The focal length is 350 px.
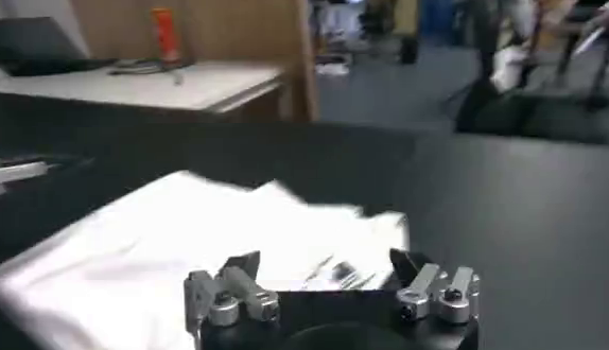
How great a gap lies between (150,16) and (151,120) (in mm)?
1400

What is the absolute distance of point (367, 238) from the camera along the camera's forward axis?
328mm

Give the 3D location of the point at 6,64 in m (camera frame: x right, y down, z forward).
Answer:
(-1.262, -0.469, 1.471)

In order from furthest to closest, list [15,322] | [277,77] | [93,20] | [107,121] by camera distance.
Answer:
1. [93,20]
2. [277,77]
3. [107,121]
4. [15,322]

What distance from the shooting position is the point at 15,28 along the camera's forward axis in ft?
4.316

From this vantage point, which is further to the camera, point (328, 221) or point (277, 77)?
point (277, 77)

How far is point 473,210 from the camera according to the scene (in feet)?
1.207

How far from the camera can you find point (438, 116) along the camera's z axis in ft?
10.531

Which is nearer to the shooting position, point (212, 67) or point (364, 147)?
point (364, 147)

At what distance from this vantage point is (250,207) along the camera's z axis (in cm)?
39.7

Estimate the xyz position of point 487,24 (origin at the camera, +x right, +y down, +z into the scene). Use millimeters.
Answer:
(764, -625, 1414)

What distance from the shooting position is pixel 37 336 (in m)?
0.266

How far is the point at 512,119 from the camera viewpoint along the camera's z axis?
1346 millimetres

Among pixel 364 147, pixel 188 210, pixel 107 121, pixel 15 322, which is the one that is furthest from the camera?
pixel 107 121

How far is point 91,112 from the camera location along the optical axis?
0.842 meters

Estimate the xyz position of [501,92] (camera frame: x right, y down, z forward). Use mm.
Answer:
(797, -332, 1373)

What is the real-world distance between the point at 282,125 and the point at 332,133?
0.108 meters

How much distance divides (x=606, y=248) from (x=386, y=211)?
197 mm

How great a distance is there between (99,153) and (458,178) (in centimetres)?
57.7

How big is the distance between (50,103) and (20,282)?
861 millimetres

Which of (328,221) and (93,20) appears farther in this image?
(93,20)

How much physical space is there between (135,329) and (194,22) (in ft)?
5.186

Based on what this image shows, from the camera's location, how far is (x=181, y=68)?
1393mm
